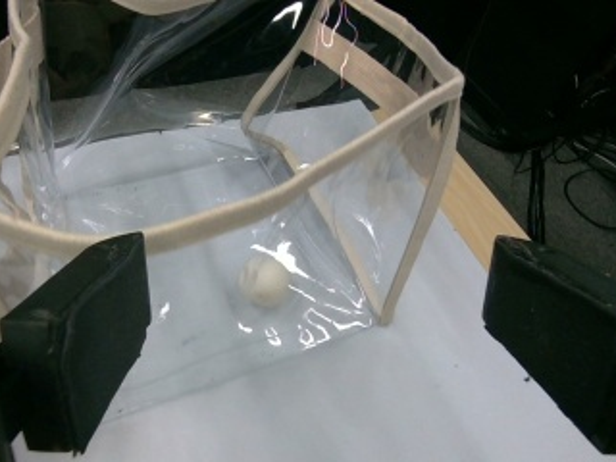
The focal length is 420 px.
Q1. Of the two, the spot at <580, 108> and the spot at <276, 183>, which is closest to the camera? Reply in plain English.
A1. Going with the spot at <276, 183>.

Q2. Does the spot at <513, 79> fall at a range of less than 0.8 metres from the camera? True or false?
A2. False

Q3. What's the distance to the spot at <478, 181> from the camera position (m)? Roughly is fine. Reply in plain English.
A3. About 0.5 metres from the camera.

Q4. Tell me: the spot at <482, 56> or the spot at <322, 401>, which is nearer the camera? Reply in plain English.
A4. The nearer one is the spot at <322, 401>.

